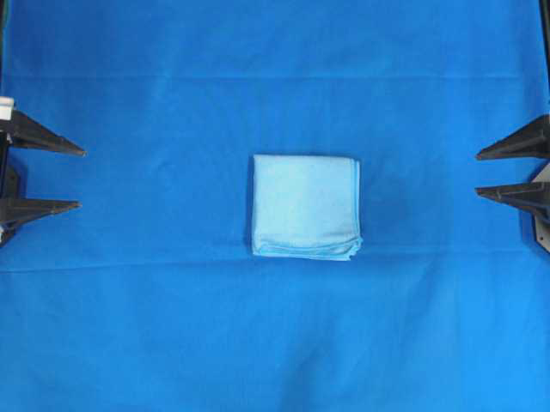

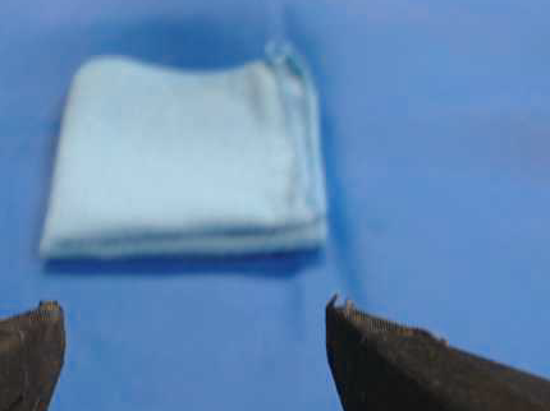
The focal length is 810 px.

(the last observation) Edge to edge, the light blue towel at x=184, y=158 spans 14.7 centimetres.
